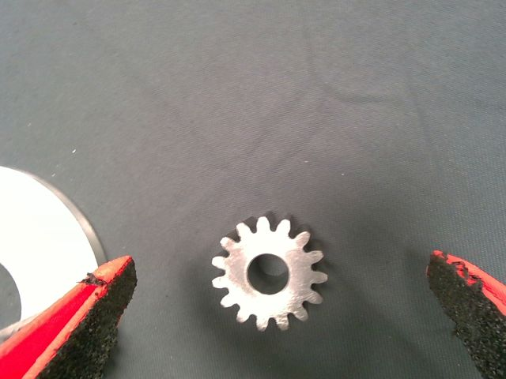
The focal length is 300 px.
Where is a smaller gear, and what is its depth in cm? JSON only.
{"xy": [235, 278], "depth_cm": 11.2}
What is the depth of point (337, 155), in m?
0.128
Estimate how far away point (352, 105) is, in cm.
12.7
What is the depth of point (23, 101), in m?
0.148
